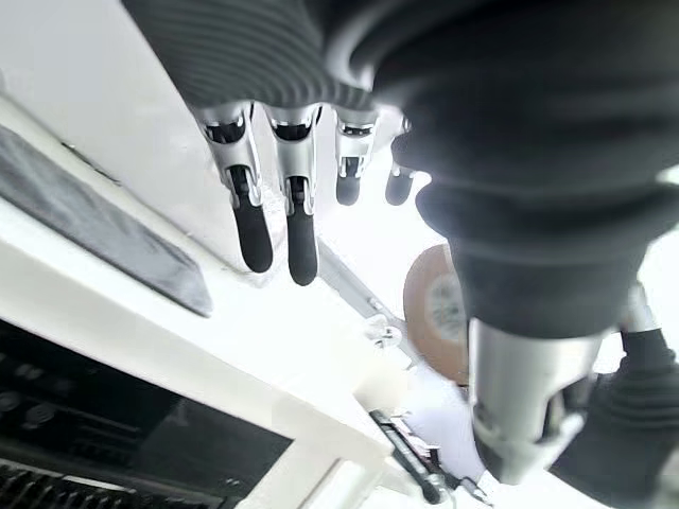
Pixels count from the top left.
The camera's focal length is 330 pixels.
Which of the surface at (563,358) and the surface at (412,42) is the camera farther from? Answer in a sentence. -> The surface at (563,358) is farther.
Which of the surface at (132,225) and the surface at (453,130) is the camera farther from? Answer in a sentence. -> The surface at (132,225) is farther.
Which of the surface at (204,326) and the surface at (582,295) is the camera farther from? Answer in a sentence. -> The surface at (204,326) is farther.
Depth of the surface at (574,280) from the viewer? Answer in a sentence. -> The camera is 92 millimetres from the surface at (574,280).
